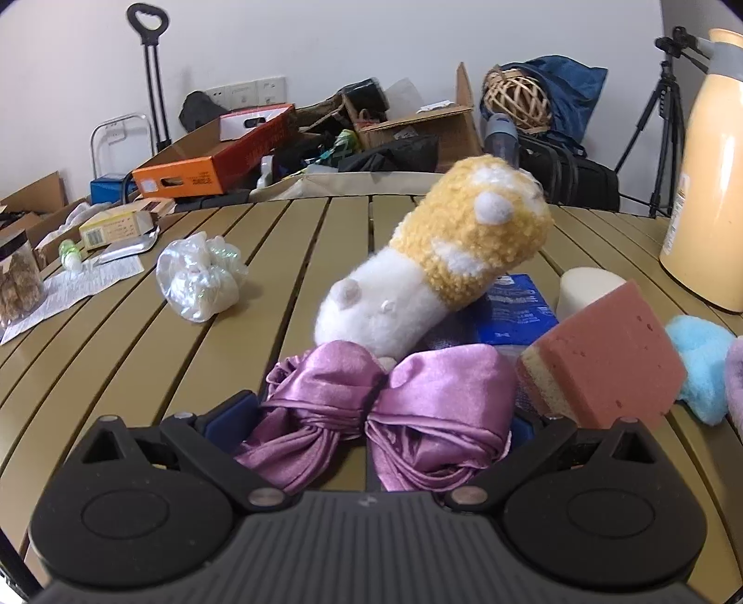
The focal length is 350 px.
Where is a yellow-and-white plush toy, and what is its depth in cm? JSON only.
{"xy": [441, 260], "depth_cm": 15.3}
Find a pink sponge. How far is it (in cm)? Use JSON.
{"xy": [604, 357], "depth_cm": 12.2}
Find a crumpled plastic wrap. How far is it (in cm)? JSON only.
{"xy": [200, 279], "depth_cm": 21.2}
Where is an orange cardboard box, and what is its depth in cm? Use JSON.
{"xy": [209, 162], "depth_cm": 48.3}
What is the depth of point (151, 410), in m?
0.17
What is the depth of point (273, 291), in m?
0.27
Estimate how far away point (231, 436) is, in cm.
10.9
